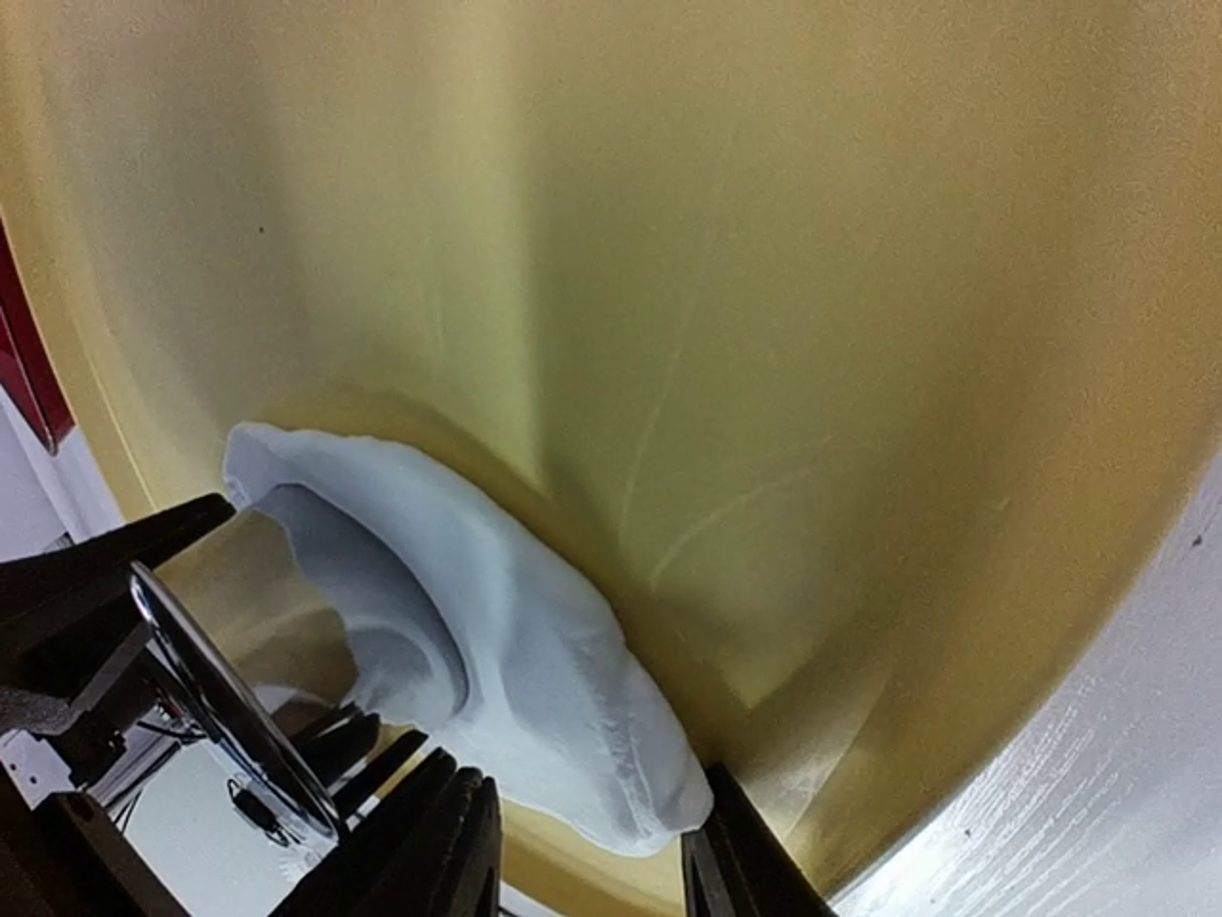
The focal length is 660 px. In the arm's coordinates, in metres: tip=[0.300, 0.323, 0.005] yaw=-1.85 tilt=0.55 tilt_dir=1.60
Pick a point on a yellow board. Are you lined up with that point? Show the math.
Yellow board: pixel (821, 304)
Going straight down, the gripper lands at: (612, 789)
Offset right in the picture ≈ 0.013 m
Offset up in the picture ≈ 0.078 m
Picture right, in the arm's axes = (cos(yaw), sin(yaw)) = (cos(-1.85), sin(-1.85)) = (-0.276, -0.961)
Picture up, in the arm's axes = (-sin(yaw), cos(yaw)) = (0.961, -0.276)
Move = offset right × picture right + offset up × picture up = 0.013 × (-0.276, -0.961) + 0.078 × (0.961, -0.276) = (0.071, -0.034) m
Goal = tip + move = (0.300, 0.323) + (0.071, -0.034) = (0.371, 0.289) m
Length of the move = √(0.071² + (-0.034)²) = 0.079 m
Lined up (within 0.02 m)? 0.079 ≥ 0.02, so no
